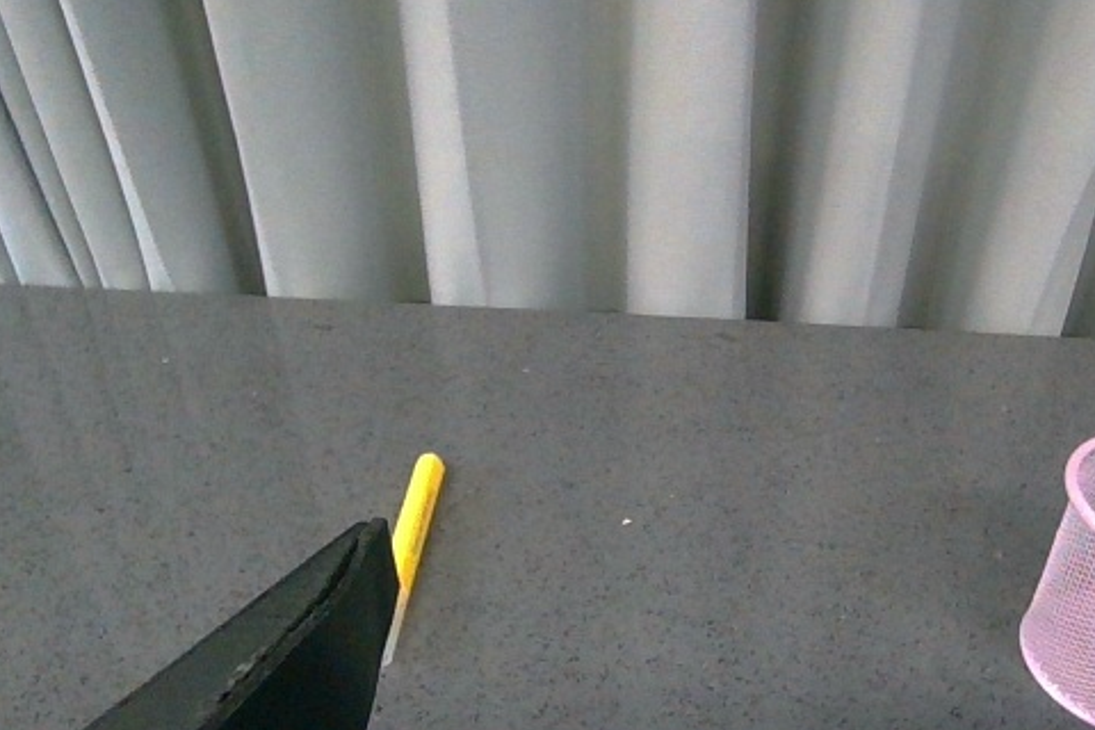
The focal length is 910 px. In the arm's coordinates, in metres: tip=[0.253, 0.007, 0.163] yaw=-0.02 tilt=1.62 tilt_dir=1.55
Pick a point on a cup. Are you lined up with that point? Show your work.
Cup: at (1084, 610)
Going straight down, the gripper lands: below the picture
Error right in the picture ≈ 0.163 m
Error up in the picture ≈ 0.197 m
Picture right, in the arm's axes = (cos(yaw), sin(yaw)) = (cos(-0.02), sin(-0.02)) = (1.000, -0.020)
Picture up, in the arm's axes = (-sin(yaw), cos(yaw)) = (0.020, 1.000)
Move = error right × picture right + error up × picture up = 0.163 × (1.000, -0.020) + 0.197 × (0.020, 1.000) = (0.167, 0.194) m
Target = tip + move = (0.253, 0.007) + (0.167, 0.194) = (0.420, 0.201) m
Length of the move = √(0.167² + 0.194²) = 0.256 m
Lined up (within 0.02 m)? 0.256 ≥ 0.02, so no
